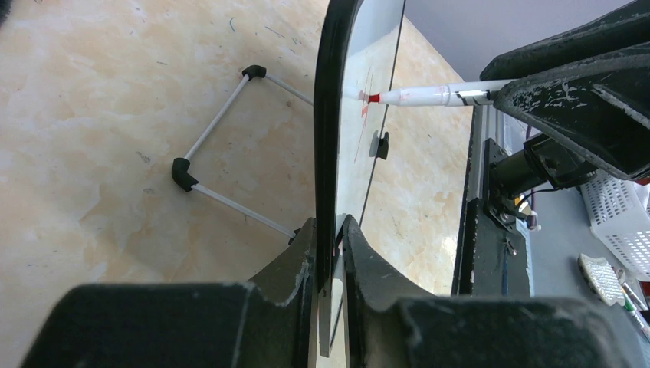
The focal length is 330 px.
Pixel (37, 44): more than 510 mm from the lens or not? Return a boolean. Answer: false
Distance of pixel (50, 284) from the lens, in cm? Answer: 17.0 cm
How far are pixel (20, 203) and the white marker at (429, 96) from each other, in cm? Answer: 21.8 cm
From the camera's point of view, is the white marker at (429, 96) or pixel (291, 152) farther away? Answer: pixel (291, 152)
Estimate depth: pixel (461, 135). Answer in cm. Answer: 57.2 cm
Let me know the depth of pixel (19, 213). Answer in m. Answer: 0.175 m
